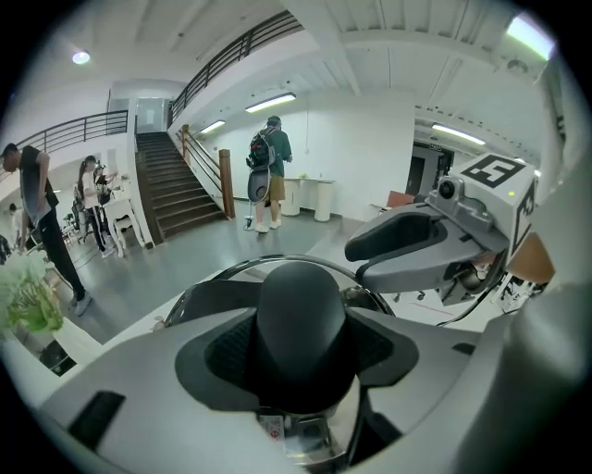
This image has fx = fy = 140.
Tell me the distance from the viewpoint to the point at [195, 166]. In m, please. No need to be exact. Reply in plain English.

3.1 m.

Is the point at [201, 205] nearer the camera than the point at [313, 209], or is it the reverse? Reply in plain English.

The point at [201, 205] is closer to the camera.

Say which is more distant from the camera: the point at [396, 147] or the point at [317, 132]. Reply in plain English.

The point at [317, 132], it's more distant.

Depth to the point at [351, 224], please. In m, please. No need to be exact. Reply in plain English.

2.6 m from the camera.

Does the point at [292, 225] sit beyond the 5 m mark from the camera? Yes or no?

no

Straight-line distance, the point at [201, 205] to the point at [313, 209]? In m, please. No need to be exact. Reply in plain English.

Straight line: 2.3 m.

